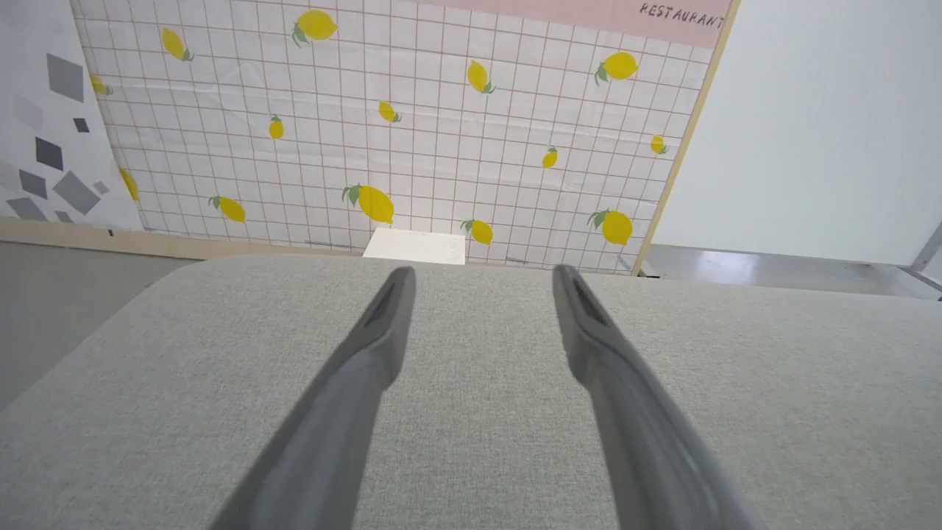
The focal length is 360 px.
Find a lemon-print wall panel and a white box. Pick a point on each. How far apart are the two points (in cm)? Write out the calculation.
Lemon-print wall panel: at (412, 132), depth ≈ 77.8 cm
White box: at (416, 246), depth ≈ 83.6 cm
Gap in the image plane ≈ 24.3 cm
Depth gap = 83.6 - 77.8 = 5.8 cm
Distance = √(gap in the image plane² + depth gap²) = √(24.3² + 5.8²) = 25.0 cm
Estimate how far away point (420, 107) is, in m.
0.752
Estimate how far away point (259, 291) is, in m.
0.320
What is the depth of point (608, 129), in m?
0.781
